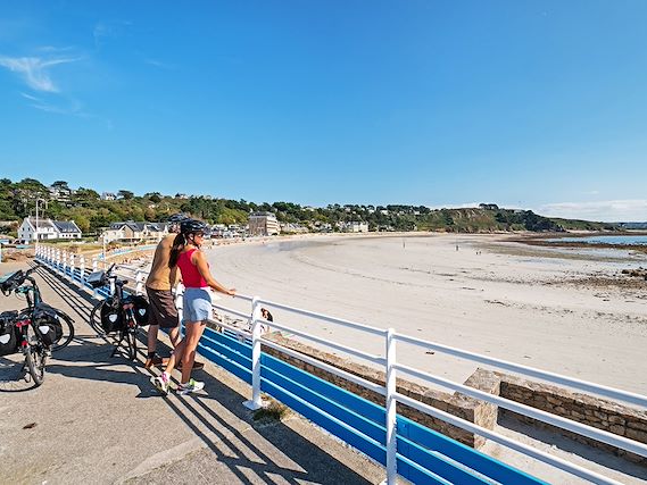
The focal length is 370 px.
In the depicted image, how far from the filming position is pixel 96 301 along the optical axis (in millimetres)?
9835

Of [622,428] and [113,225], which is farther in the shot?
[113,225]

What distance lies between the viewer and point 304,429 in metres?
3.56

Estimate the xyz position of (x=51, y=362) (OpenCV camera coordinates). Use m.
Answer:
(-3.92, 1.74, 5.23)

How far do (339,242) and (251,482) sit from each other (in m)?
75.3

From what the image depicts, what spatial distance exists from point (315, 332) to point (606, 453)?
7550 millimetres

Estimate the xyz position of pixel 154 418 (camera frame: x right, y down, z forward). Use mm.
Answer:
(-1708, 1777, 3692)

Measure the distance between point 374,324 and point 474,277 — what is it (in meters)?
14.3

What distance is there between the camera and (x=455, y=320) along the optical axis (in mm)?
12901

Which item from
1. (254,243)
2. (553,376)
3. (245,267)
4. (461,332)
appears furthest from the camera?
(254,243)

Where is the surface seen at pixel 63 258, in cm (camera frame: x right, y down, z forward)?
(-1126, 70, 1570)

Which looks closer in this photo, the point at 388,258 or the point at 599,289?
the point at 599,289

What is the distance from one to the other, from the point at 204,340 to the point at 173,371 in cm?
57

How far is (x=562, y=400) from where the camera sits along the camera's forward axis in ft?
16.3

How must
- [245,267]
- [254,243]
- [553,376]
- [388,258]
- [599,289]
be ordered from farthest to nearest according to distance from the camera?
1. [254,243]
2. [388,258]
3. [245,267]
4. [599,289]
5. [553,376]

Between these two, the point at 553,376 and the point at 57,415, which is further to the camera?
the point at 57,415

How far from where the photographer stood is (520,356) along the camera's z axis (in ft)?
31.0

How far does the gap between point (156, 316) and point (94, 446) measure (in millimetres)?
1766

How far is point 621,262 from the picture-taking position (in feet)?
113

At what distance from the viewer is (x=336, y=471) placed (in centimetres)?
296

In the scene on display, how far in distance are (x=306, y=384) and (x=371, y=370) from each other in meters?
1.69

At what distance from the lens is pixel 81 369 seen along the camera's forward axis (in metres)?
4.98

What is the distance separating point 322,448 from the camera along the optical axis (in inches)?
129
